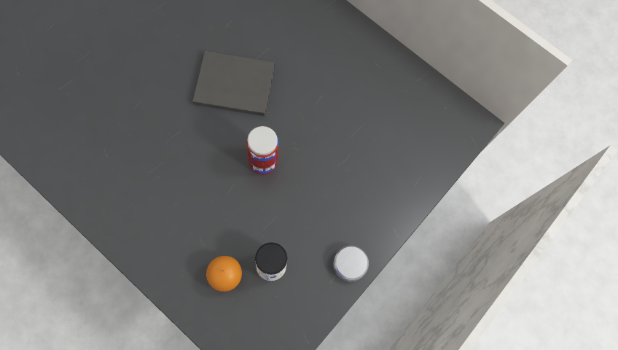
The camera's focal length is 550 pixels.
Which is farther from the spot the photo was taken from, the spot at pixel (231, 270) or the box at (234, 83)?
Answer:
box at (234, 83)
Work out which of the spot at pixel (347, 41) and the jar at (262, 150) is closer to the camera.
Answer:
jar at (262, 150)
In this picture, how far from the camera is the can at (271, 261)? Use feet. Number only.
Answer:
4.1
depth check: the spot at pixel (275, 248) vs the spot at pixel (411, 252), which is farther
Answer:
spot at pixel (411, 252)
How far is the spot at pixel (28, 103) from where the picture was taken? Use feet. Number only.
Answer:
4.8
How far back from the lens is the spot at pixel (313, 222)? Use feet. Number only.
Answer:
4.6
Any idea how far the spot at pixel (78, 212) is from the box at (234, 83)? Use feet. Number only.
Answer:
1.7
